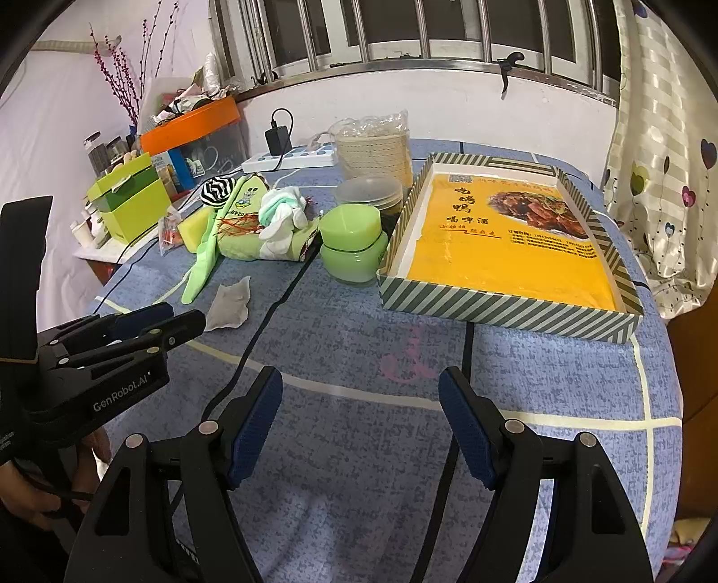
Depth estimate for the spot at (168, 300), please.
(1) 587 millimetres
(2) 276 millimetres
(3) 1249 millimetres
(2) 276 millimetres
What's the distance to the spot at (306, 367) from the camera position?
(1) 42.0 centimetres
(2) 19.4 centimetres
(2) 19.4 centimetres
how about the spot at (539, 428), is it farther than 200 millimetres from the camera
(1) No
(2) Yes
(1) No
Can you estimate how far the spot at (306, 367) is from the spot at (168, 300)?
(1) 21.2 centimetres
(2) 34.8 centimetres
(1) 21.2 centimetres
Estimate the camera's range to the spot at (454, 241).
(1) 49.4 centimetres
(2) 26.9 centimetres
(2) 26.9 centimetres
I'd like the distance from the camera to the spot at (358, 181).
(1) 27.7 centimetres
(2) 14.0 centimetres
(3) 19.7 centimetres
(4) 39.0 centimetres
(1) 27.7 centimetres
